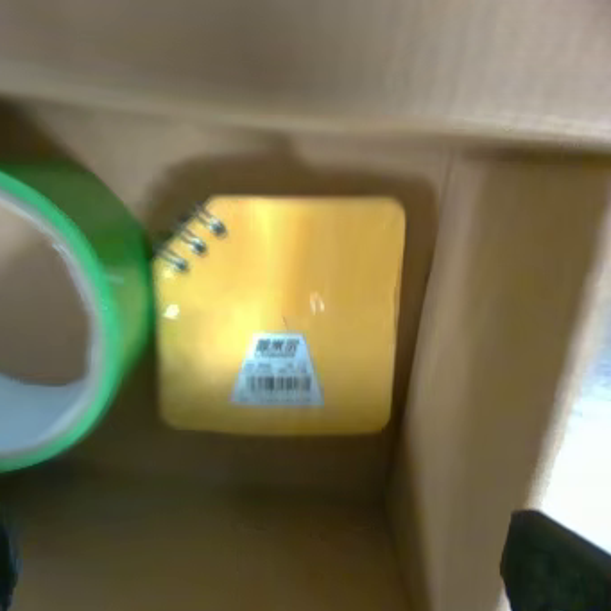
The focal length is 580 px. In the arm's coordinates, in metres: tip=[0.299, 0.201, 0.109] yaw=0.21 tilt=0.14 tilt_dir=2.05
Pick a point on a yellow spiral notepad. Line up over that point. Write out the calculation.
Yellow spiral notepad: pixel (276, 267)
Where the gripper would land: (275, 339)
Error right in the image ≈ 0.000 m
Error up in the image ≈ 0.024 m
Image right, in the arm's axes = (cos(yaw), sin(yaw)) = (cos(0.21), sin(0.21)) = (0.978, 0.208)
Image up, in the arm's axes = (-sin(yaw), cos(yaw)) = (-0.208, 0.978)
Move = error right × image right + error up × image up = 0.000 × (0.978, 0.208) + 0.024 × (-0.208, 0.978) = (-0.005, 0.023) m
Target = tip + move = (0.299, 0.201) + (-0.005, 0.023) = (0.294, 0.224) m
Length of the move = √((-0.005)² + 0.023²) = 0.024 m
Lined up before the move (within 0.02 m)? 0.024 ≥ 0.02, so no
